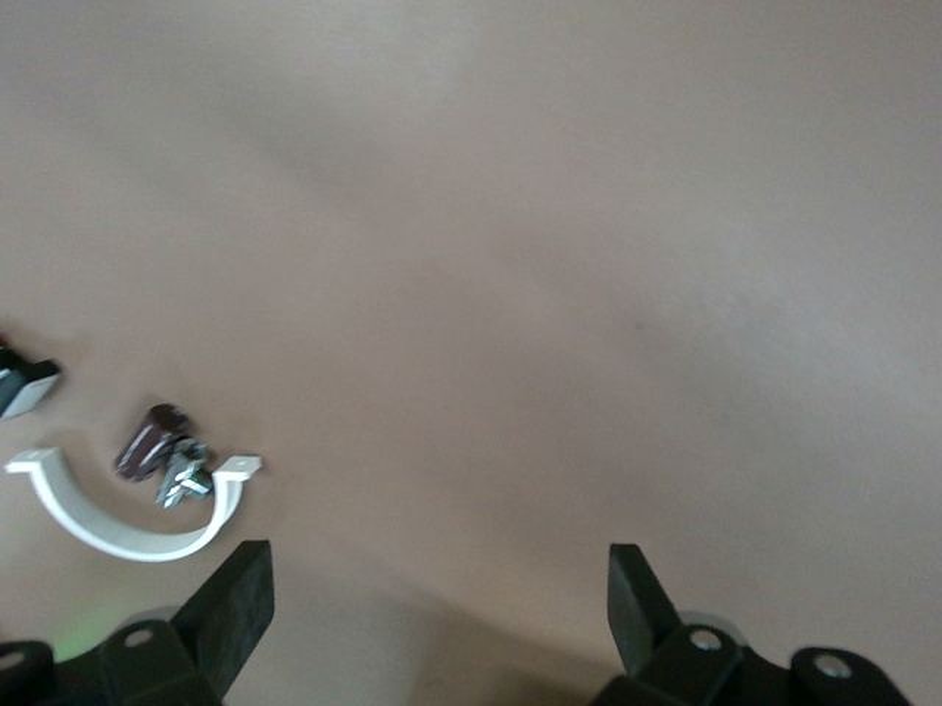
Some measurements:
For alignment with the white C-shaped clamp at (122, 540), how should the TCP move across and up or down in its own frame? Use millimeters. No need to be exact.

left 287, down 117

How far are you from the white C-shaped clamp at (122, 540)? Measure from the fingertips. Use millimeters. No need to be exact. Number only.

432

